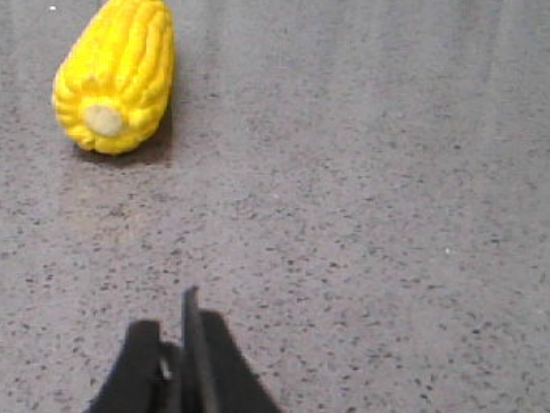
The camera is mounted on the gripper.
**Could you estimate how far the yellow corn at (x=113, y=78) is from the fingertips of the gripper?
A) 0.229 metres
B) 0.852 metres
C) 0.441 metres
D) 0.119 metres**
A

